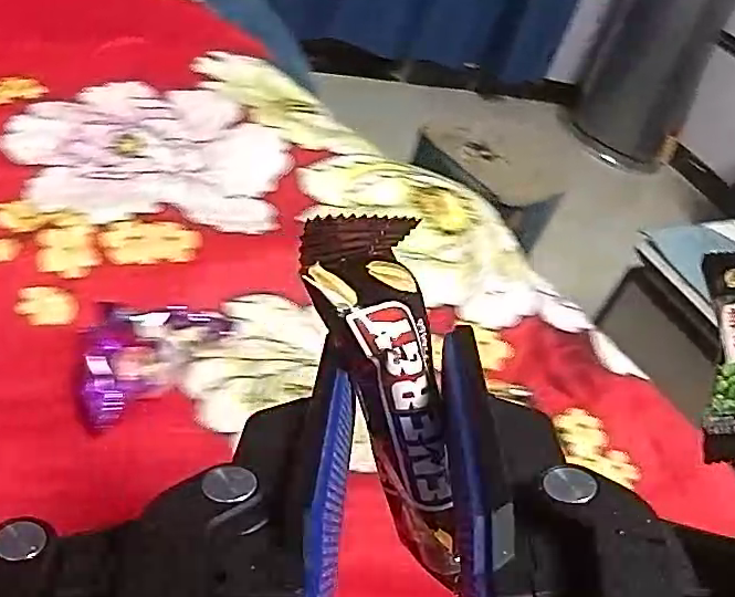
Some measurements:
> Is point (613, 213) more distant from the camera than 2900 mm? Answer yes or no.
no
> How far away from the viewer does point (636, 30) sit? Answer in a sentence.
The distance between the lens and point (636, 30) is 2134 mm.
> Quick check: how far is point (292, 171) from point (664, 420)? Answer in a sentence.
The distance from point (292, 171) to point (664, 420) is 264 mm.
> Estimate the true distance between point (636, 30) and point (274, 504). Answer in a sentence.
The real-world distance between point (636, 30) and point (274, 504) is approximately 2459 mm.
> Could you estimate how far point (274, 504) is from the camera? Answer in a sentence.
Relative to the camera, point (274, 504) sits at a depth of 80 mm.
> what depth is point (664, 420) at
Answer in a sentence.
Point (664, 420) appears at a camera distance of 349 mm.
> Camera distance of point (129, 140)? Answer in a sentence.
Measured from the camera, point (129, 140) is 392 mm away.
